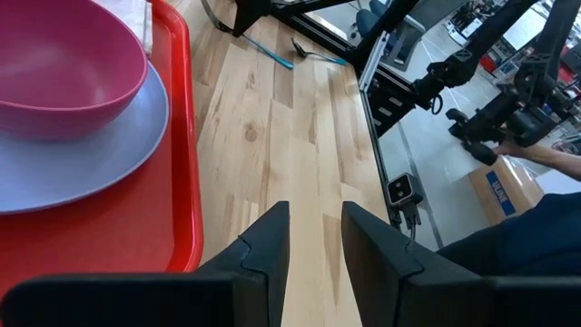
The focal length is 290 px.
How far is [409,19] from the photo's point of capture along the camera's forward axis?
6.808ft

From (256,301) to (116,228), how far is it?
0.821ft

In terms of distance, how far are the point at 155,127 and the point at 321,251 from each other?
0.778ft

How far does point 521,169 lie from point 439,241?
64.65 inches

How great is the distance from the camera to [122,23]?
276 mm

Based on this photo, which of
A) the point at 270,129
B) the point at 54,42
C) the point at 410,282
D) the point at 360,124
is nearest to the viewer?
the point at 410,282

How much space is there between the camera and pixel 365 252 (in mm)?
79

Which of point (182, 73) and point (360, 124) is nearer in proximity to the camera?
point (182, 73)

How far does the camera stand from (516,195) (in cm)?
266.4

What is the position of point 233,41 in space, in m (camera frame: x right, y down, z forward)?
(-0.107, -0.228, 0.536)

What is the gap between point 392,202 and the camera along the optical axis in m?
0.487

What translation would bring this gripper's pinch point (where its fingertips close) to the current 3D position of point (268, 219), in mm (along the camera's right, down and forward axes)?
(-17, -3, -21)

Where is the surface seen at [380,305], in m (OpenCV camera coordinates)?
(0.021, 0.033, 0.070)

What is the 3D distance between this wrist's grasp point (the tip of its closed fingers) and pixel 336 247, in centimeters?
28.8

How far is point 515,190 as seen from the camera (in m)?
2.695

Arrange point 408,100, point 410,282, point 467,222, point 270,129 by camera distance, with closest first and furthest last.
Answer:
point 410,282, point 270,129, point 408,100, point 467,222

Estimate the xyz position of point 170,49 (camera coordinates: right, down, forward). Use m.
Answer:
(-0.179, -0.171, 0.429)

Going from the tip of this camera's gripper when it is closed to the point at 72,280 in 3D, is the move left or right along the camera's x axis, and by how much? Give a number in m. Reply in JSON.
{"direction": "left", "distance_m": 0.036}

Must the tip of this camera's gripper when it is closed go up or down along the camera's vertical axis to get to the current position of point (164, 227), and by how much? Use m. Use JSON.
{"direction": "down", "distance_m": 0.039}

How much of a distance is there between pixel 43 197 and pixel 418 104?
0.885 meters

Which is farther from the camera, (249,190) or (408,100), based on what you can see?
(408,100)

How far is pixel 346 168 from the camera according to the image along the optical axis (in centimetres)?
49.3

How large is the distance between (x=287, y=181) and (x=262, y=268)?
341 mm

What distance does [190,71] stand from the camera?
39.6 cm

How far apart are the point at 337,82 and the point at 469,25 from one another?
5.449m

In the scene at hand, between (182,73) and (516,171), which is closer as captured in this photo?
(182,73)

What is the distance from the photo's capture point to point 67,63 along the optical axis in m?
0.282
